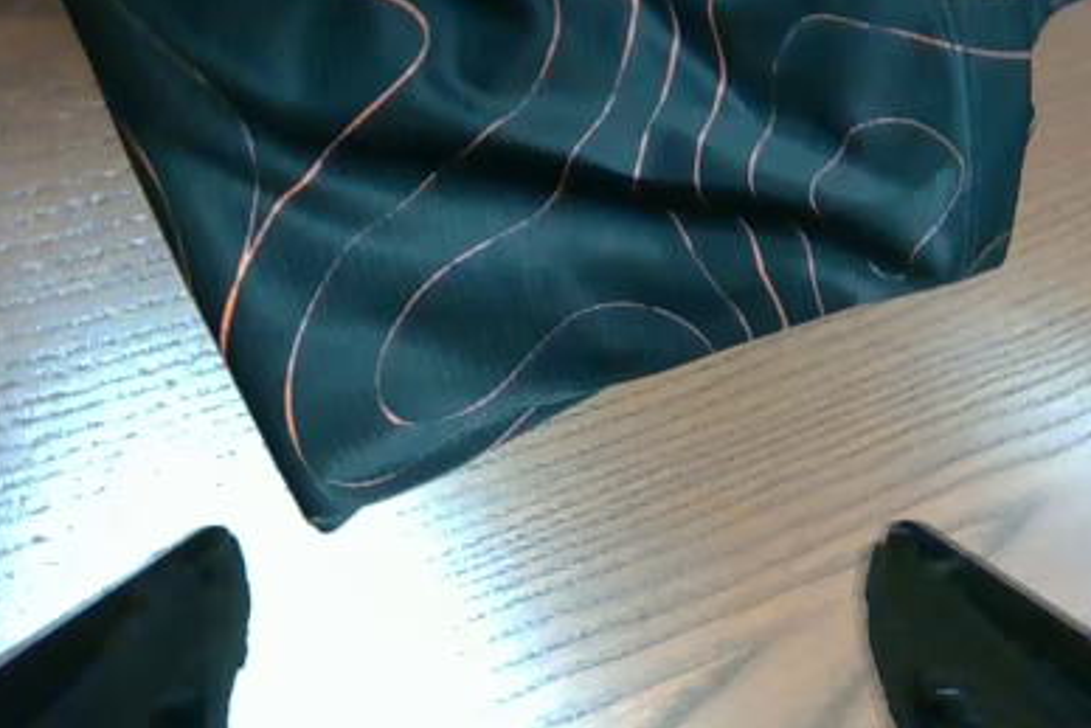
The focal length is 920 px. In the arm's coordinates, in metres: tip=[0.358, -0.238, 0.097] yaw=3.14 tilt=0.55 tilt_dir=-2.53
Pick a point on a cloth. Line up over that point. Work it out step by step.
Cloth: pixel (563, 12)
Going straight down, the gripper lands at: (340, 354)
Gap right in the image ≈ 0.043 m
Gap up in the image ≈ 0.066 m
Image right, in the arm's axes = (cos(yaw), sin(yaw)) = (cos(3.14), sin(3.14)) = (-1.000, 0.002)
Image up, in the arm's axes = (-sin(yaw), cos(yaw)) = (-0.002, -1.000)
Move = gap right * image right + gap up * image up = 0.043 * (-1.000, 0.002) + 0.066 * (-0.002, -1.000) = (-0.043, -0.066) m
Goal = tip + move = (0.358, -0.238) + (-0.043, -0.066) = (0.315, -0.304) m
Length of the move = sqrt((-0.043)^2 + (-0.066)^2) = 0.079 m
Lined up before the move (within 0.02 m)? 0.079 >= 0.02, so no
